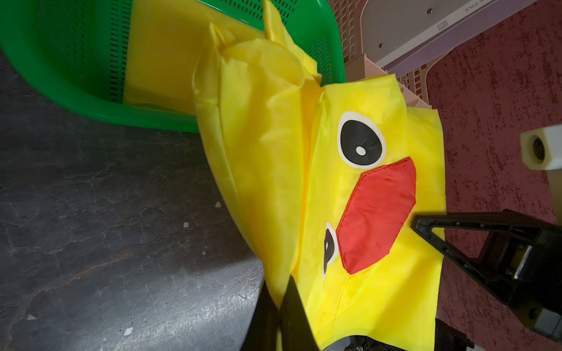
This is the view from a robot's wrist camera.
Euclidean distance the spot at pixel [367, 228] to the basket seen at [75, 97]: 268 mm.
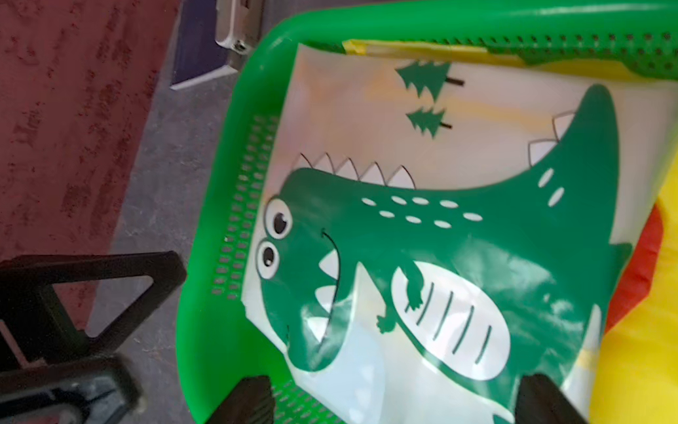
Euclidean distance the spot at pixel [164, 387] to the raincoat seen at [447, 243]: 412 mm.
